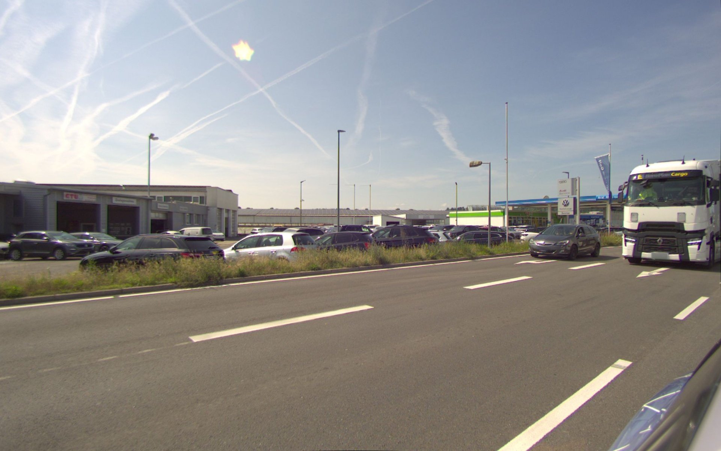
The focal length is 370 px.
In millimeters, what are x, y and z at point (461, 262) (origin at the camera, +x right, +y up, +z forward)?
(3806, -1430, 13384)

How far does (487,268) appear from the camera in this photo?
11.9m

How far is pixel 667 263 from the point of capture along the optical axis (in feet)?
47.1

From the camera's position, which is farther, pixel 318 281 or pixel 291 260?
pixel 291 260

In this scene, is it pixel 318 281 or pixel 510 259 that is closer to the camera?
pixel 318 281

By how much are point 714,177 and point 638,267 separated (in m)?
4.32

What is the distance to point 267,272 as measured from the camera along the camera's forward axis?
9.35m

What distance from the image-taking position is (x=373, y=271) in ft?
34.6

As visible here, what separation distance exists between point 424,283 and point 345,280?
1914mm

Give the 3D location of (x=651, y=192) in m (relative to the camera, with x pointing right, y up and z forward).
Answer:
(11.69, 1.07, 14.71)

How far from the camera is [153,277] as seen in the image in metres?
7.82

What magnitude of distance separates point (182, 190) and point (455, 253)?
160 ft

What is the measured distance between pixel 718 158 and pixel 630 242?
4.35 meters

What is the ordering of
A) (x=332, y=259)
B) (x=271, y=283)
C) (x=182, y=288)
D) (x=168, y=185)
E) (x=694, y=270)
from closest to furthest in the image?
(x=182, y=288) → (x=271, y=283) → (x=332, y=259) → (x=694, y=270) → (x=168, y=185)

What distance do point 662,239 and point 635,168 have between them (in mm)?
2813

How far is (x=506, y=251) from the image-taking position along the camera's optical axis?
1707 centimetres

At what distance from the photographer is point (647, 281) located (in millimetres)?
9733

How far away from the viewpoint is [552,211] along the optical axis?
72519 mm

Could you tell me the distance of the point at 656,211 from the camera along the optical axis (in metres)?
13.6

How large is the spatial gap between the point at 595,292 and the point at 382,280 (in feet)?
15.3

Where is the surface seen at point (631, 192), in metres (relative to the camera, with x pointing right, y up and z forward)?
(10.76, 1.09, 14.52)

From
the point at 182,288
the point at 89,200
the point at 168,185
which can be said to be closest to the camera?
the point at 182,288

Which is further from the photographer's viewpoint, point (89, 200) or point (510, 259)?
point (89, 200)
